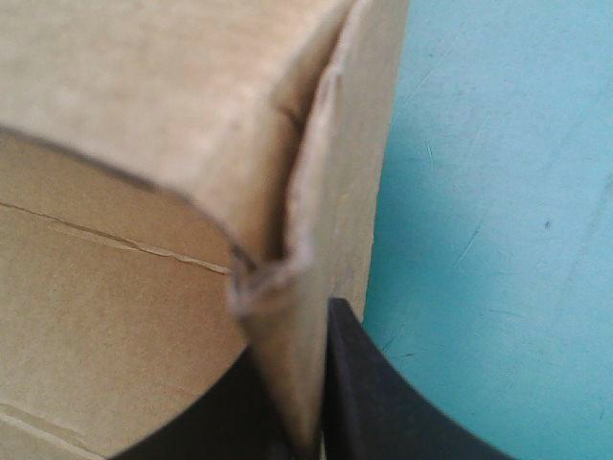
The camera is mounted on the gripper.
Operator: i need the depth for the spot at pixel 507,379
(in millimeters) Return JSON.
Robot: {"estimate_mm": 264}
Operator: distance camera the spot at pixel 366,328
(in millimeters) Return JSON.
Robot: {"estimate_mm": 284}
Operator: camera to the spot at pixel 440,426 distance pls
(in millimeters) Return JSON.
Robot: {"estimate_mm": 68}
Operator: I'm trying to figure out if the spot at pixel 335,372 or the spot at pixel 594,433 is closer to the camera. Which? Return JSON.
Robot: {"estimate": "spot at pixel 335,372"}
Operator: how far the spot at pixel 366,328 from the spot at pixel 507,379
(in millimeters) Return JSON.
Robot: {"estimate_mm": 81}
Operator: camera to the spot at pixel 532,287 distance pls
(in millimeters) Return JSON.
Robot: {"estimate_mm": 262}
